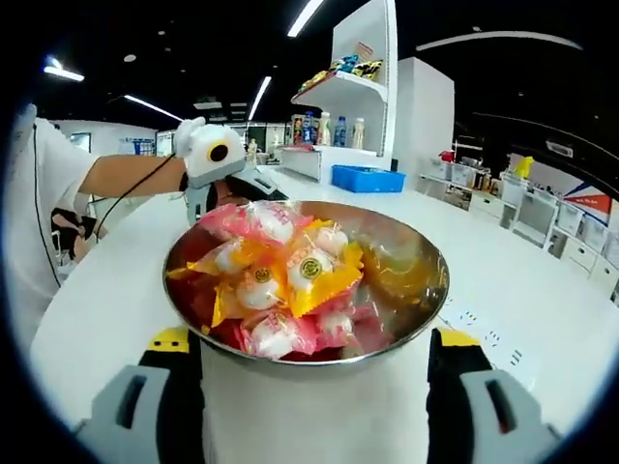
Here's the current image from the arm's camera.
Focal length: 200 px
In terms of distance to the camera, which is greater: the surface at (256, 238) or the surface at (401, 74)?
surface at (401, 74)

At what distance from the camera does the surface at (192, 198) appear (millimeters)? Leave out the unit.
212

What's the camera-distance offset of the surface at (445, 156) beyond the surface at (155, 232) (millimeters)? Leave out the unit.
1724

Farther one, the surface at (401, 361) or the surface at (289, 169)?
surface at (289, 169)

